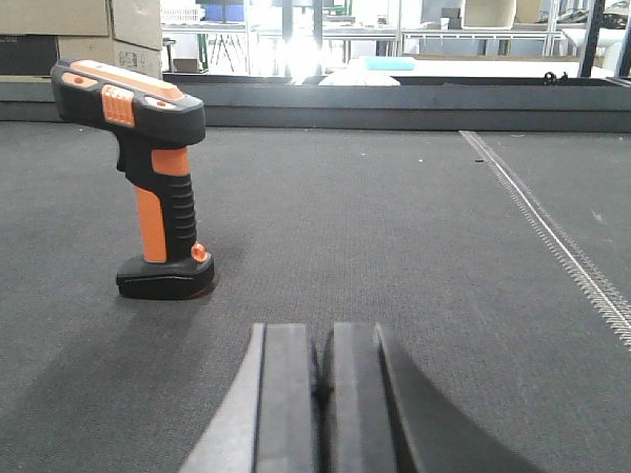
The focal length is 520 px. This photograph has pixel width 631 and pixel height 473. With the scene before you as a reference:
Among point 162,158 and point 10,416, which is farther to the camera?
point 162,158

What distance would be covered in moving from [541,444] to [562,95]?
822 mm

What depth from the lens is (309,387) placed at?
91mm

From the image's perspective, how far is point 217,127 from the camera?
1.007m

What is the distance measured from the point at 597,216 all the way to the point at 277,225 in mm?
363

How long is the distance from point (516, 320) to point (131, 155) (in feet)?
1.040

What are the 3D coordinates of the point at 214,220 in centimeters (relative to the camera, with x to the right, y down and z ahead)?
(-11.4, -1.8, 58.7)

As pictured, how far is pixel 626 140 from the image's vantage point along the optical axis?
2.980 ft

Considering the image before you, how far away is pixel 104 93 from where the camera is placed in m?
0.357

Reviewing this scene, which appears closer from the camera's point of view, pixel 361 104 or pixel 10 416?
pixel 10 416

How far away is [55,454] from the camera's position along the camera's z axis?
28.6cm

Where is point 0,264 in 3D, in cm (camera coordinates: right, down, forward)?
(-28.9, 2.6, 48.6)

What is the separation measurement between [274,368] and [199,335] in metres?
0.302

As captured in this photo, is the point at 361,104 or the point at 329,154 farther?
the point at 361,104

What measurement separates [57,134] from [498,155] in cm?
76.8

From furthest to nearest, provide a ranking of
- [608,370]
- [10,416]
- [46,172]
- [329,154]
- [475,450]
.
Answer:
[329,154] > [46,172] > [608,370] > [10,416] > [475,450]

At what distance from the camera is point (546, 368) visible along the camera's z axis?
1.158 ft

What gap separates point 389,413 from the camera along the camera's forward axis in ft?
0.281

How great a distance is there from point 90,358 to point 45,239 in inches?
9.06

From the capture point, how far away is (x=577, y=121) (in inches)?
38.05

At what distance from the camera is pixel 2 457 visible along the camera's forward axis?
0.284 m

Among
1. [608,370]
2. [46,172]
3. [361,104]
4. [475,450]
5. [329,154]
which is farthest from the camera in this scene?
[361,104]

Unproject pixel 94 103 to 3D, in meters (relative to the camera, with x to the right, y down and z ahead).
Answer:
(-0.152, -0.091, 0.358)
